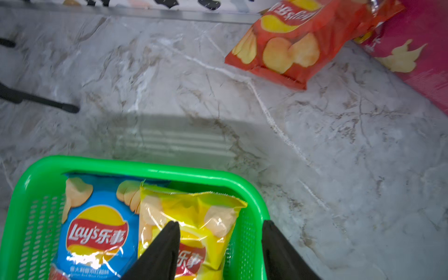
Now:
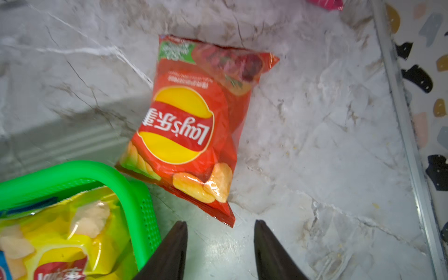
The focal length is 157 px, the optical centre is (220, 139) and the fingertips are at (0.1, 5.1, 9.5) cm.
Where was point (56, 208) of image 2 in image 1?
[187, 197]
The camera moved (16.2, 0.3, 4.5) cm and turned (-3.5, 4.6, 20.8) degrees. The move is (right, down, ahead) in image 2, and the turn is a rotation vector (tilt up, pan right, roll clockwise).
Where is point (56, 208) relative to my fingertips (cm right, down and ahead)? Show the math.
Match in image 1: (187, 197)
Lens distortion: small
Corrected for the turn = (187, 197) rotated by (3.5, -4.6, -20.8) degrees = (196, 197)
Disparity in x = 196 - 56 = 140 px
Pixels from centre = 196 - 220 = -24 px
Depth = (focal length · move right - pixels from centre · move ahead) / disparity = (157 · 16.2 - (-24) · 4.5) / 140 = (2543.4 - (-108)) / 140 = 2651.4 / 140 = 18.9 cm
Right of the camera ≈ -19.8 cm
Down from the camera ≈ 7.8 cm
Offset = (right, down, depth) - fingertips = (-19.8, 7.8, 18.9) - (0.1, 5.1, 9.5) = (-19.9, 2.7, 9.4) cm
Would the fingertips close on that exact spot? no
